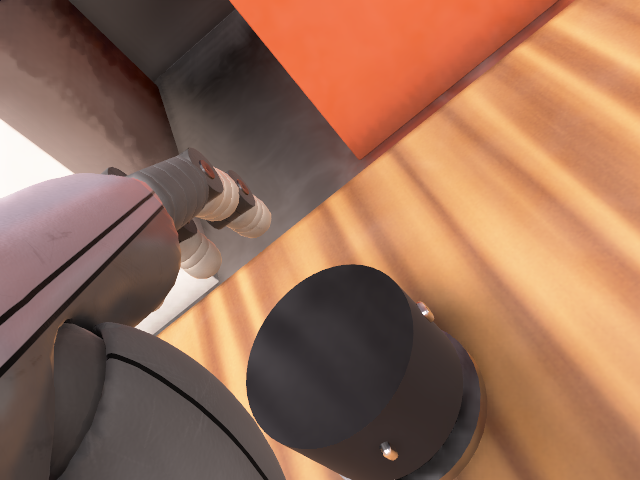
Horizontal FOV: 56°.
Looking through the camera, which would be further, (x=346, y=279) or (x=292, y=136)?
(x=292, y=136)

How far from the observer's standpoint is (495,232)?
30.2 centimetres

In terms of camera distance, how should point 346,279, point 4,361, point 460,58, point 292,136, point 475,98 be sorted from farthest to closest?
point 292,136 > point 460,58 > point 475,98 > point 346,279 > point 4,361

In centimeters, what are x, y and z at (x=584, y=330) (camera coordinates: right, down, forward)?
(11.0, 3.8, 25.1)

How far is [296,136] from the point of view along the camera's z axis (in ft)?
2.160

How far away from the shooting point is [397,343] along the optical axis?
0.216 metres

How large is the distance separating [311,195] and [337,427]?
0.393 m

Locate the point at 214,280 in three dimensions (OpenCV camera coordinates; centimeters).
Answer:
(-10.3, 4.0, 59.1)

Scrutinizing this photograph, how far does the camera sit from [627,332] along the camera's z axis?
0.241 m

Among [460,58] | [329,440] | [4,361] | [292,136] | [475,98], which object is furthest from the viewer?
[292,136]

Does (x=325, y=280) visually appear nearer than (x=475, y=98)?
Yes

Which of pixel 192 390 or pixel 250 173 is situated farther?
pixel 250 173

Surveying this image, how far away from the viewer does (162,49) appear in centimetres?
94.7

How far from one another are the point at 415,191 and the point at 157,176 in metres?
0.231

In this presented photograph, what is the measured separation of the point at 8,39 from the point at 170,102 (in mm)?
349

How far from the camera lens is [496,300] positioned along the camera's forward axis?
0.281 meters

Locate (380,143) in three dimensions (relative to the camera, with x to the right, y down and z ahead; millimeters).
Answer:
(57, -91, 571)

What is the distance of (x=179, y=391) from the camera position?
7.7 cm

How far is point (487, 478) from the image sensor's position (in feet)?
0.789

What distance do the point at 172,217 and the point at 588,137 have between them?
24.1 centimetres

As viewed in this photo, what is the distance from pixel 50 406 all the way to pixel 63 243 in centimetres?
2.6

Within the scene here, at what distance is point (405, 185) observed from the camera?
0.356 m

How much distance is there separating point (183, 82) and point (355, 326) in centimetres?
75.8
